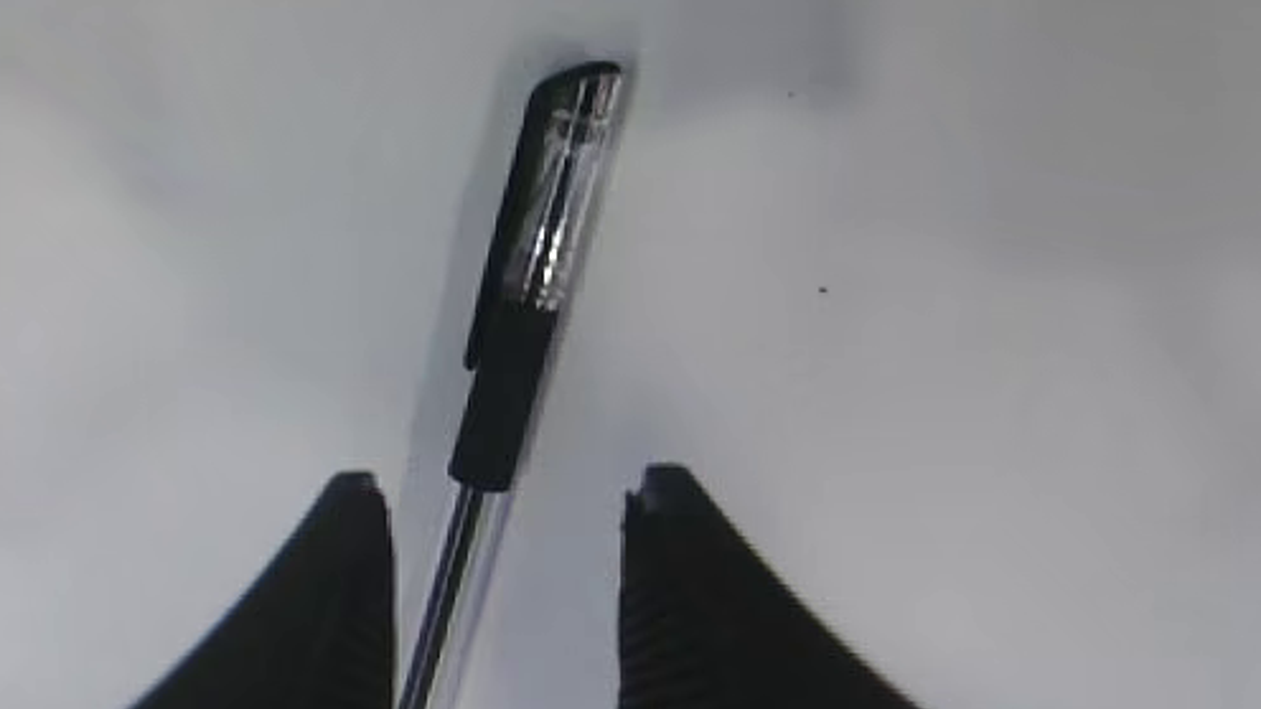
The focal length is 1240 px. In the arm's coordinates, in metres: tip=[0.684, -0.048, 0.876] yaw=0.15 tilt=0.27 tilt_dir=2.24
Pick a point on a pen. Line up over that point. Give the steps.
Pen: at (563, 146)
Where the gripper would land: (551, 314)
Gap right in the picture ≈ 0.002 m
Gap up in the picture ≈ 0.026 m
Picture right, in the arm's axes = (cos(yaw), sin(yaw)) = (cos(0.15), sin(0.15)) = (0.989, 0.149)
Picture up, in the arm's axes = (-sin(yaw), cos(yaw)) = (-0.149, 0.989)
Move = gap right * picture right + gap up * picture up = 0.002 * (0.989, 0.149) + 0.026 * (-0.149, 0.989) = (-0.002, 0.026) m
Goal = tip + move = (0.684, -0.048) + (-0.002, 0.026) = (0.682, -0.022) m
Length of the move = sqrt((-0.002)^2 + 0.026^2) = 0.026 m
Lined up before moving (within 0.02 m)? 0.026 >= 0.02, so no
